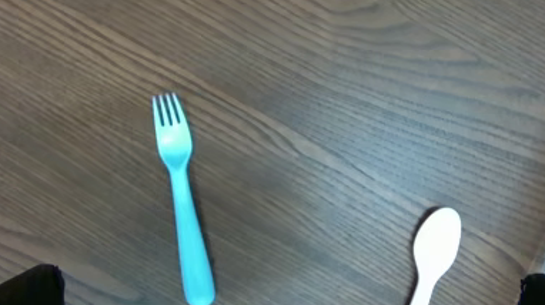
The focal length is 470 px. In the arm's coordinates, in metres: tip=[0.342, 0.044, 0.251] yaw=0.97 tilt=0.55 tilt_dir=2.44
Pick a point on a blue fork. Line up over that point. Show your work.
Blue fork: at (173, 131)
Spot straight below the gripper: (270, 200)
Gap right in the picture ≈ -0.072 m
Gap up in the picture ≈ 0.051 m
Picture right, in the arm's axes = (cos(yaw), sin(yaw)) = (cos(0.97), sin(0.97)) = (0.565, 0.825)
Picture up, in the arm's axes = (-sin(yaw), cos(yaw)) = (-0.825, 0.565)
Move = gap right × picture right + gap up × picture up = -0.072 × (0.565, 0.825) + 0.051 × (-0.825, 0.565) = (-0.083, -0.031) m
New position = tip + move = (0.342, 0.044) + (-0.083, -0.031) = (0.259, 0.013) m
Distance to move = √((-0.083)² + (-0.031)²) = 0.089 m
Lined up before the move (within 0.02 m)? 0.089 ≥ 0.02, so no
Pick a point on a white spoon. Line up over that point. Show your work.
White spoon: at (437, 240)
Spot straight below the gripper: (270, 200)
Gap right in the picture ≈ 0.126 m
Gap up in the picture ≈ -0.028 m
Picture right, in the arm's axes = (cos(yaw), sin(yaw)) = (cos(0.97), sin(0.97)) = (0.565, 0.825)
Picture up, in the arm's axes = (-sin(yaw), cos(yaw)) = (-0.825, 0.565)
Move = gap right × picture right + gap up × picture up = 0.126 × (0.565, 0.825) + (-0.028) × (-0.825, 0.565) = (0.094, 0.088) m
New position = tip + move = (0.342, 0.044) + (0.094, 0.088) = (0.436, 0.132) m
Distance to move = √(0.094² + 0.088²) = 0.129 m
Lined up before the move (within 0.02 m)? 0.129 ≥ 0.02, so no
